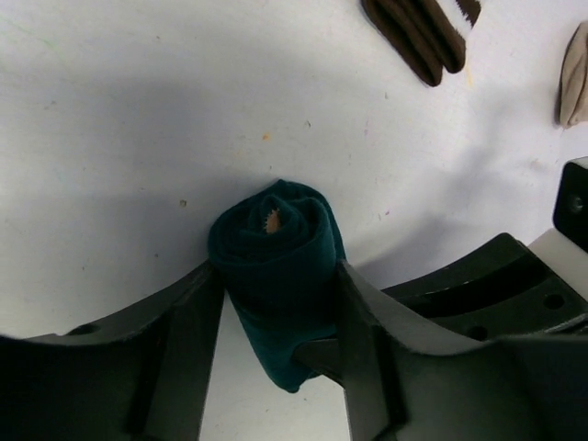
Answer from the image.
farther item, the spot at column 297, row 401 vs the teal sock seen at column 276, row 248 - The spot at column 297, row 401
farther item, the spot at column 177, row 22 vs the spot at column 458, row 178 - The spot at column 458, row 178
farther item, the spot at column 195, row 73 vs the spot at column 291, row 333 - The spot at column 291, row 333
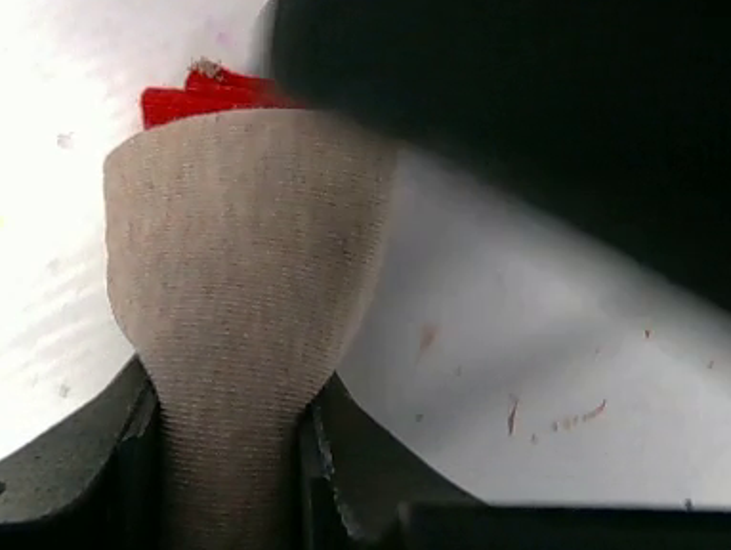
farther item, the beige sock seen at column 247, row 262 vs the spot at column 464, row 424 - The spot at column 464, row 424
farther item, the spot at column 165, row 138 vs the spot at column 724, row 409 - The spot at column 724, row 409
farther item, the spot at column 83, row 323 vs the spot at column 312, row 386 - The spot at column 83, row 323
